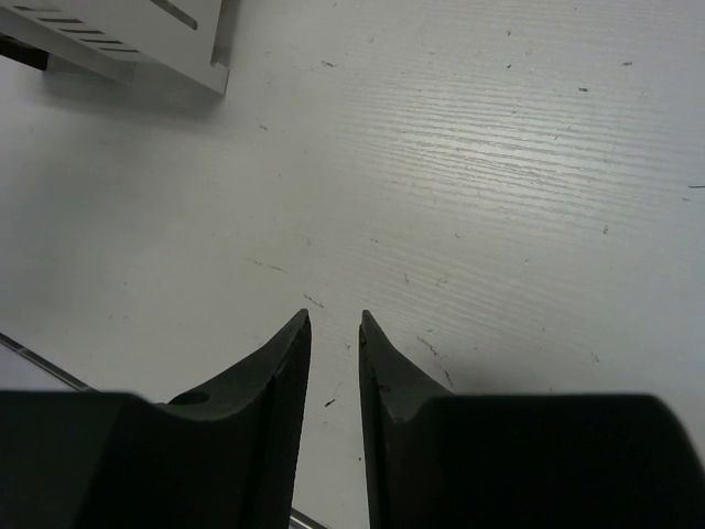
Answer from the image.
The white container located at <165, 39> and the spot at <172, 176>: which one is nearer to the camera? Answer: white container located at <165, 39>
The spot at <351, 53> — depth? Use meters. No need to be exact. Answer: 0.27
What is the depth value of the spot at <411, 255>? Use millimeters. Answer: 258
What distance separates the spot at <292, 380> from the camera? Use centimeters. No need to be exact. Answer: 12
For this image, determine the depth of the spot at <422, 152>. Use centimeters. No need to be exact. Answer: 25
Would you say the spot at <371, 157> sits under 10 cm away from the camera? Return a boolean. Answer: false
